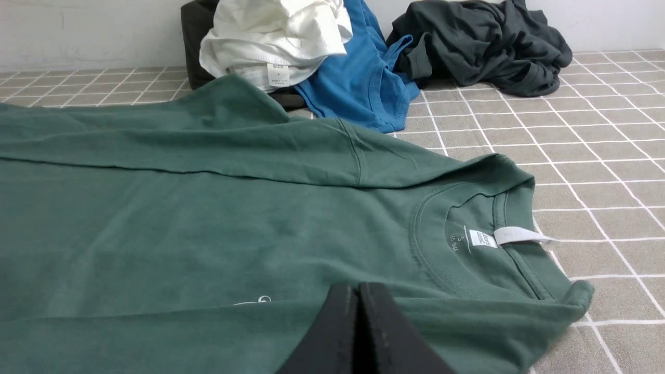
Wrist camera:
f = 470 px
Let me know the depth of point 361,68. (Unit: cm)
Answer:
58.7
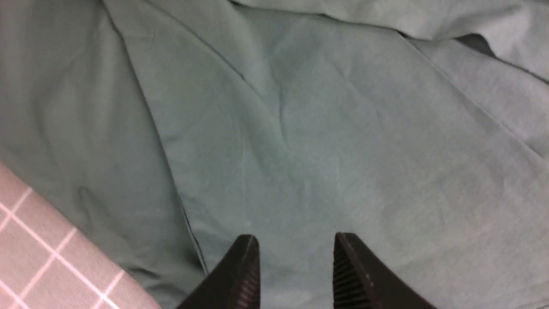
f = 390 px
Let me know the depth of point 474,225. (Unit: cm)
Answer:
23.8
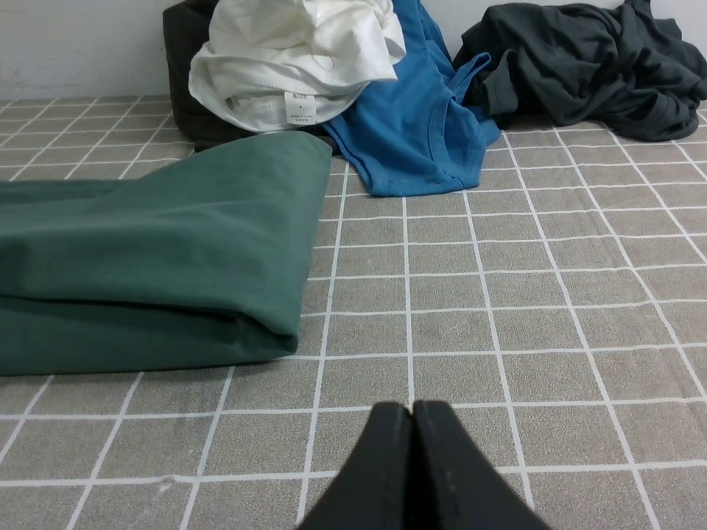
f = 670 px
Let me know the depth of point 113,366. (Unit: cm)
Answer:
36.4
